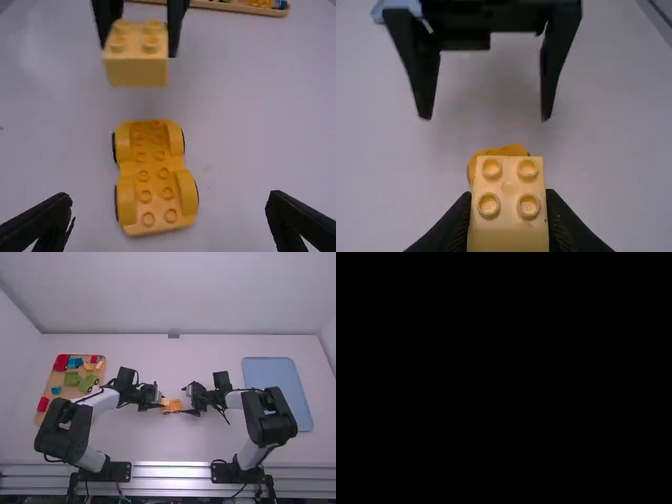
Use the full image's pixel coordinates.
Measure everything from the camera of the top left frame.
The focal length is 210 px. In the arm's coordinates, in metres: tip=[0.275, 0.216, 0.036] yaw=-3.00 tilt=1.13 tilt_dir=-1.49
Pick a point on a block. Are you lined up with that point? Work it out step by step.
Block: at (137, 71)
Spot straight below the gripper: (160, 233)
Offset right in the picture ≈ -0.019 m
Offset up in the picture ≈ 0.055 m
Picture right, in the arm's axes = (cos(yaw), sin(yaw)) = (cos(-3.00), sin(-3.00)) = (-0.990, -0.141)
Picture up, in the arm's axes = (-sin(yaw), cos(yaw)) = (0.141, -0.990)
Move = offset right * picture right + offset up * picture up = -0.019 * (-0.990, -0.141) + 0.055 * (0.141, -0.990) = (0.027, -0.052) m
Goal = tip + move = (0.275, 0.216) + (0.027, -0.052) = (0.302, 0.164) m
Distance to move = sqrt(0.027^2 + (-0.052)^2) = 0.059 m
Lined up (within 0.02 m)? 0.059 >= 0.02, so no
